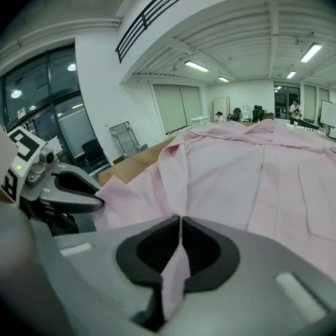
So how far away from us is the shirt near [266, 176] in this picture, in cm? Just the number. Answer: 13.8
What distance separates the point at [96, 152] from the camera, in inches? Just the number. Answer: 104.0
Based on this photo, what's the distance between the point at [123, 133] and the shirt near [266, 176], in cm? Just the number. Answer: 337.2
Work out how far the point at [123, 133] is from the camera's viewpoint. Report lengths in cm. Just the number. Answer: 291.1
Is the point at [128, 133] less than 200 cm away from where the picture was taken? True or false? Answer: false
